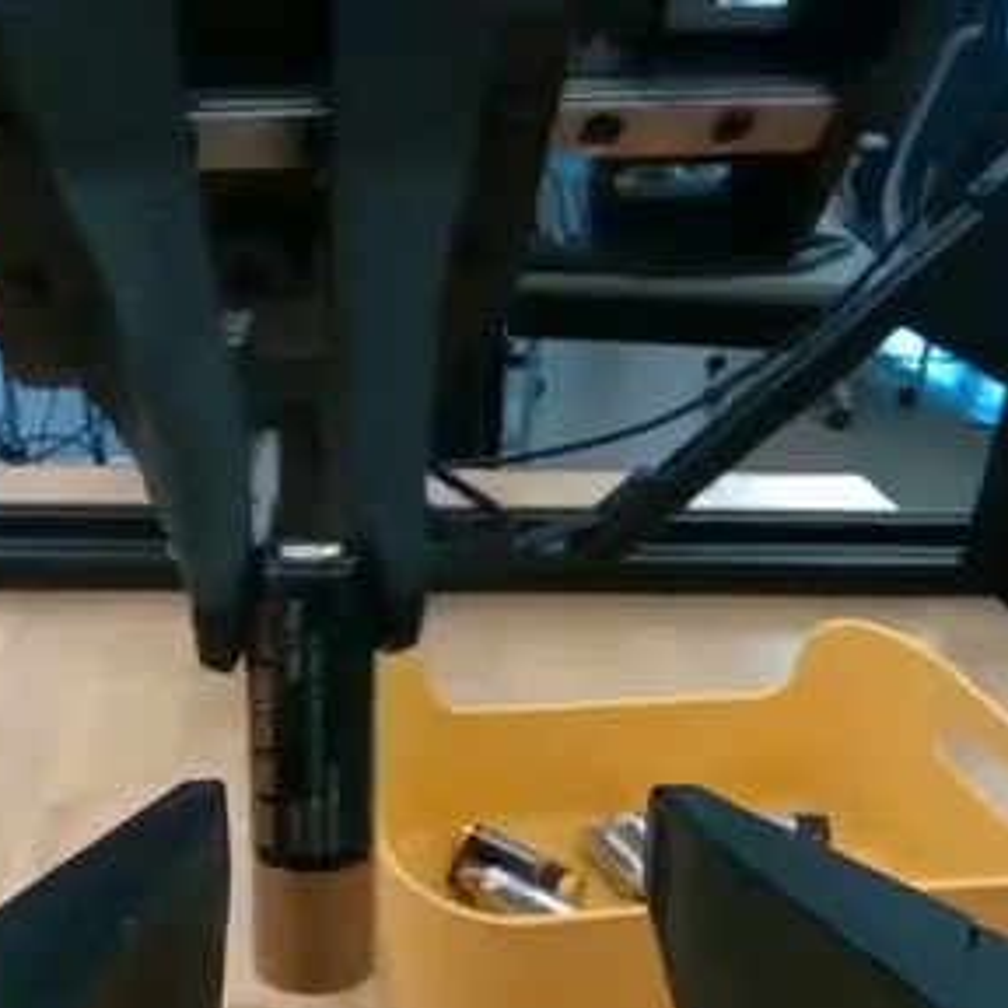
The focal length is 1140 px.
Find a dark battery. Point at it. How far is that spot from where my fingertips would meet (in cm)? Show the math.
Where the fingertips would meet: at (454, 840), depth ≈ 11.0 cm
Dark battery: at (313, 645), depth ≈ 11.6 cm
Forward = object depth − fingertip depth = 11.6 − 11.0 = 0.6 cm
Right of the fingertips ≈ -1.4 cm
Down from the fingertips ≈ -1.9 cm
Distance = √(forward² + right² + down²) = √(0.6² + (-1.4)² + (-1.9)²) = 2.4 cm
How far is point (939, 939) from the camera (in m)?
0.074
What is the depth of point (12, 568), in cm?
59.3
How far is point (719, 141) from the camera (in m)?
0.170
